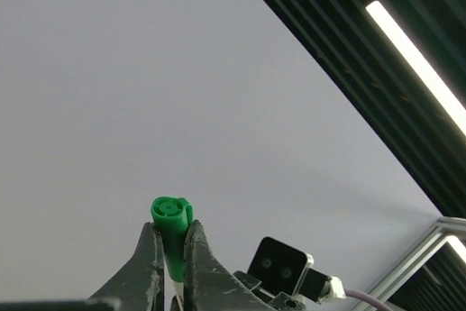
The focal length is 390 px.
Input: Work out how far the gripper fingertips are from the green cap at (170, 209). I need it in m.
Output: approx. 0.014 m
